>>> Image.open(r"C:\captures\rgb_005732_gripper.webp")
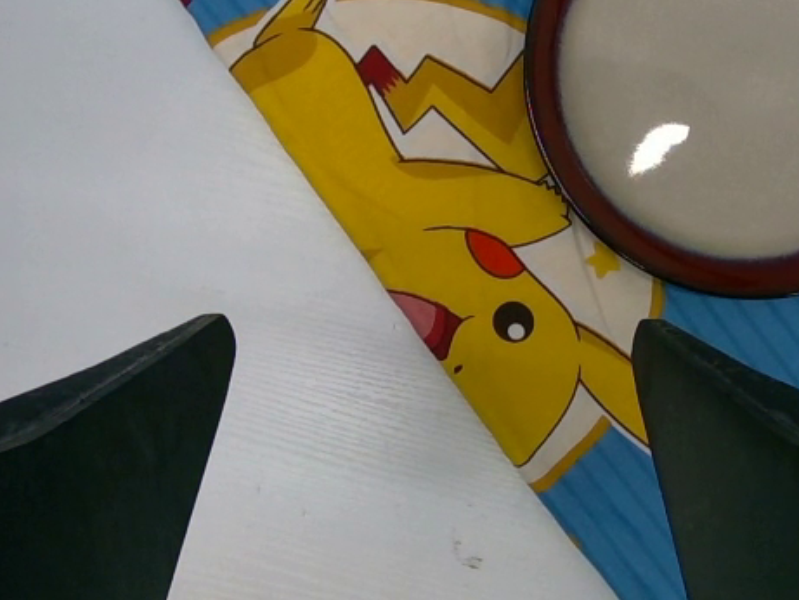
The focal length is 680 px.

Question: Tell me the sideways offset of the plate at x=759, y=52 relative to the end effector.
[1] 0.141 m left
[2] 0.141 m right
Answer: [2] 0.141 m right

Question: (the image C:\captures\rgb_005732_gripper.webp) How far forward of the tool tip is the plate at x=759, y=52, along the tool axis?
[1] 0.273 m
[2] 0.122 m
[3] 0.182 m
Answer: [3] 0.182 m

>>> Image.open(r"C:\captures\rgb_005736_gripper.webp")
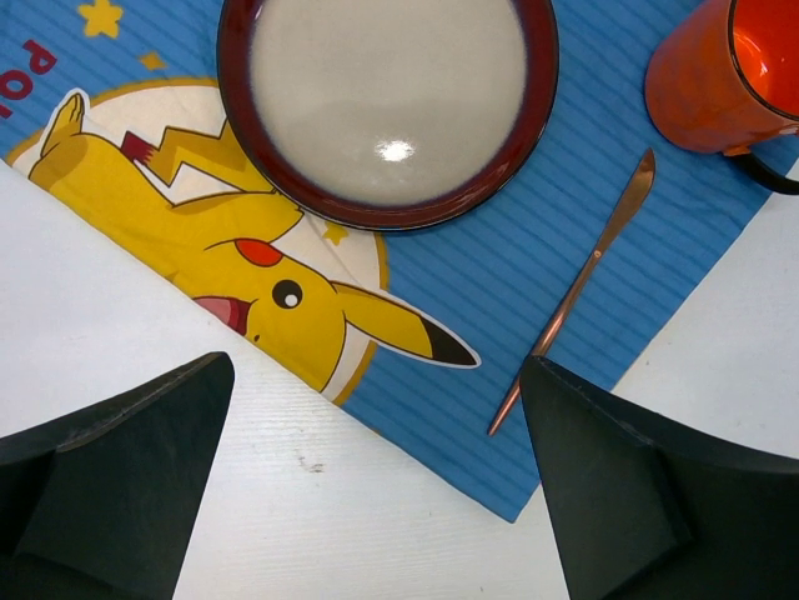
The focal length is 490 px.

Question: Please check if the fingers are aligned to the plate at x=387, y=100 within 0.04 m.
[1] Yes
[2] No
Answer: [1] Yes

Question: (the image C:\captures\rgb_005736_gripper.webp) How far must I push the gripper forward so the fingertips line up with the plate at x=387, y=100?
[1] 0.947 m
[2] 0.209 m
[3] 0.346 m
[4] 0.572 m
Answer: [2] 0.209 m

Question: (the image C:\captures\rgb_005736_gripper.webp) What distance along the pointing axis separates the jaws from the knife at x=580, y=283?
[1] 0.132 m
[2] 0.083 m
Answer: [1] 0.132 m

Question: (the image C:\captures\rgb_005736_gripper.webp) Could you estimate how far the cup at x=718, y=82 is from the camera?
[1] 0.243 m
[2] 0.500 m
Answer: [1] 0.243 m

